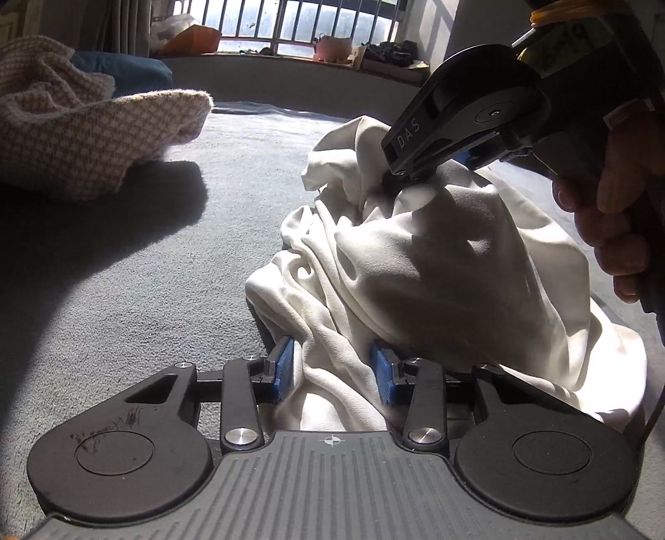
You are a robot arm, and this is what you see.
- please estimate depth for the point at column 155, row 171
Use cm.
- About 32.8 cm
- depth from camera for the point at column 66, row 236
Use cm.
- About 20.7 cm
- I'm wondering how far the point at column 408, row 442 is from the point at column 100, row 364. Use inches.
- About 6.6 in
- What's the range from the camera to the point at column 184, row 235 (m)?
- About 0.241 m
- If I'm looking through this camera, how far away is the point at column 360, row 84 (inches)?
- About 48.6 in
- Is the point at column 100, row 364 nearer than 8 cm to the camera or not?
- No
